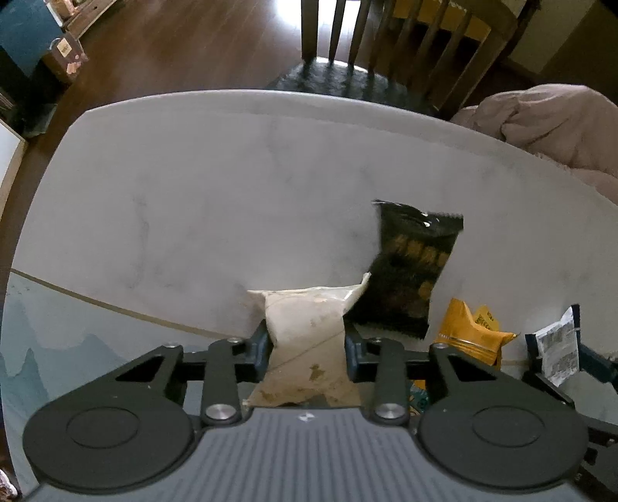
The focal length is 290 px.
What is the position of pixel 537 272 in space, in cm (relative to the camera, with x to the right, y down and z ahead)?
(19.2, 1.2, 18.2)

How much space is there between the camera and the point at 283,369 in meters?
0.123

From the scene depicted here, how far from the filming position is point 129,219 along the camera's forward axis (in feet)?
0.609

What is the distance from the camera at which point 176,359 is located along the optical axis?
8.6 cm

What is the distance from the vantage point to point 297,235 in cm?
18.4

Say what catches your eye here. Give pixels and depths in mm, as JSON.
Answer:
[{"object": "cream packet", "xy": [305, 328], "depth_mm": 123}, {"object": "worktop", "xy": [216, 185], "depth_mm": 191}, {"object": "black packet", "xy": [410, 267], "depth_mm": 150}]

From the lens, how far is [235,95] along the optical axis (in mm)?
208

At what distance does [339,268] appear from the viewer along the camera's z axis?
0.181 m

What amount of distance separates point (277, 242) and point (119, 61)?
1952 mm

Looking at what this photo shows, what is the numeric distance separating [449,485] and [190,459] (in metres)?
0.049

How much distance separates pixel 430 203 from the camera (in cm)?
19.1

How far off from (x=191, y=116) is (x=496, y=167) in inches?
10.25

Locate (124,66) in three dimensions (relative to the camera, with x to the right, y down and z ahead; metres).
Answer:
(-1.081, -1.148, 1.193)

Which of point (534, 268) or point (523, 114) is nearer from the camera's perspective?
point (534, 268)

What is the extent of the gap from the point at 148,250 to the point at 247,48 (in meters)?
1.491

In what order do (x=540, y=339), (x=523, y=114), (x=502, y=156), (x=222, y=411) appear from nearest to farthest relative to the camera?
(x=222, y=411) → (x=540, y=339) → (x=502, y=156) → (x=523, y=114)

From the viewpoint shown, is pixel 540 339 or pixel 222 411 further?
pixel 540 339

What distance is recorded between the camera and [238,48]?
119.5 centimetres
